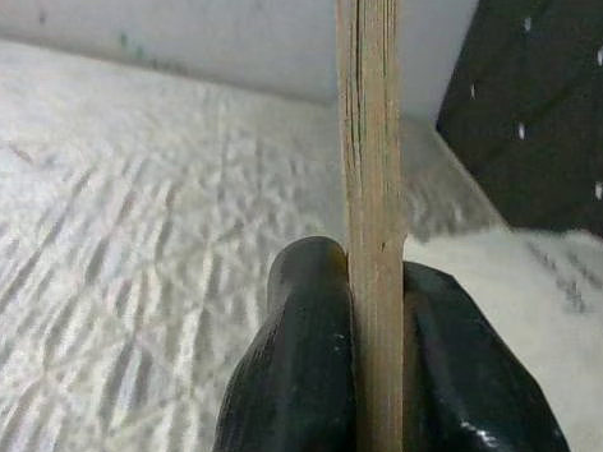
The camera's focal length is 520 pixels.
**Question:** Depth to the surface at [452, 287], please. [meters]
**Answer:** Depth: 0.076 meters.

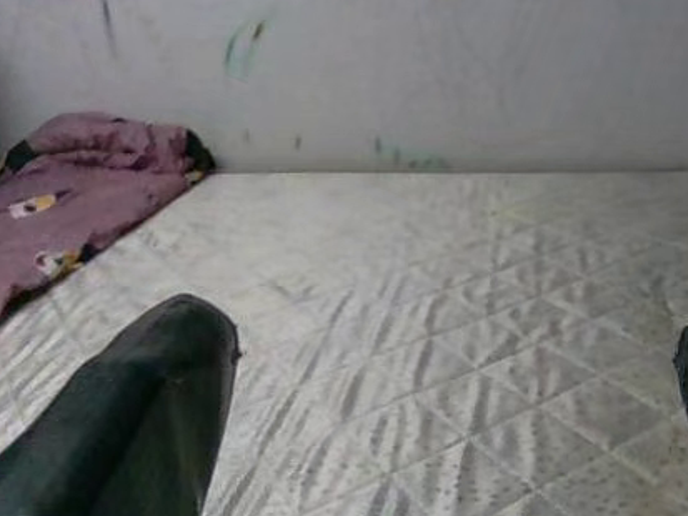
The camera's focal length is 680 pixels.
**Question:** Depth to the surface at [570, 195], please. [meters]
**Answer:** Depth: 1.268 meters.

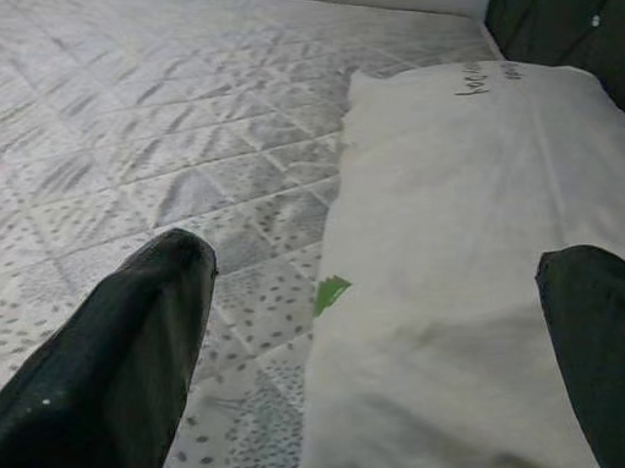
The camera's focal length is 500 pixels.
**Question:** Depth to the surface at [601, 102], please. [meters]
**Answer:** Depth: 0.496 meters.

